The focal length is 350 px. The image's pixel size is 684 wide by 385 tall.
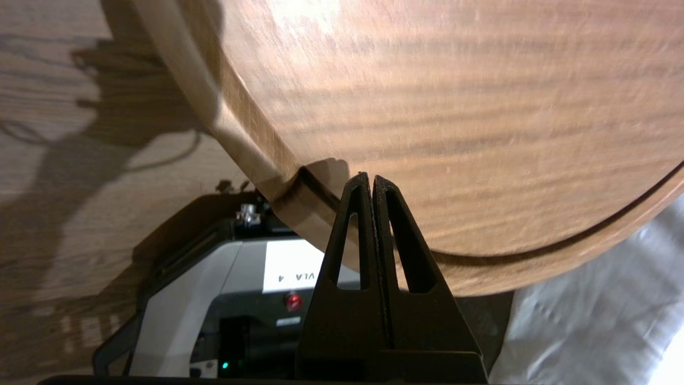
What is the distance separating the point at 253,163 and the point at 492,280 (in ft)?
0.516

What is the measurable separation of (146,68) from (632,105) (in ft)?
2.320

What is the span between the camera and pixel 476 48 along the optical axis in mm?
152

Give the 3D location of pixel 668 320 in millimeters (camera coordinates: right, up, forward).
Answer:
(455, -172, 484)

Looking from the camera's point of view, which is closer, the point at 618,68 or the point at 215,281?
the point at 618,68

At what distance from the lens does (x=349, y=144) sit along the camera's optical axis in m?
0.145

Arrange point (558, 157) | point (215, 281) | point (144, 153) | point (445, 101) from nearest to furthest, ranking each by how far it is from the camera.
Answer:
point (445, 101) < point (558, 157) < point (215, 281) < point (144, 153)

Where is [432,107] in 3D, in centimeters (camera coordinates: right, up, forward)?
(3.9, 4.0, 15.4)

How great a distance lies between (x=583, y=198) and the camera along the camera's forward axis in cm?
22.1

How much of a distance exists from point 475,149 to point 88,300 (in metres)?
0.908

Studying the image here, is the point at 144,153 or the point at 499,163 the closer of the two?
the point at 499,163

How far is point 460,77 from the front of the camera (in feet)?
0.505

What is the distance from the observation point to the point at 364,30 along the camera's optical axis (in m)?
0.131

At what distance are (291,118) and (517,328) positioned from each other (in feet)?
2.468

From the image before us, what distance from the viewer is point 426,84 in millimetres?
149

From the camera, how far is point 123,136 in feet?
2.166

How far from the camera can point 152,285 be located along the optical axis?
21.32 inches

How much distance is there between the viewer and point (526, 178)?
193 mm

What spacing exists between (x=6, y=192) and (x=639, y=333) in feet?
3.580

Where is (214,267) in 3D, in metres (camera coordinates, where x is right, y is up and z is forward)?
(-0.198, -0.107, 0.528)

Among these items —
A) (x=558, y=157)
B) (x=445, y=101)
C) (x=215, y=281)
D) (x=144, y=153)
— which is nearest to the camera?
(x=445, y=101)

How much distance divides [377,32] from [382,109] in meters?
0.030

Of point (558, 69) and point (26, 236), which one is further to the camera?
point (26, 236)
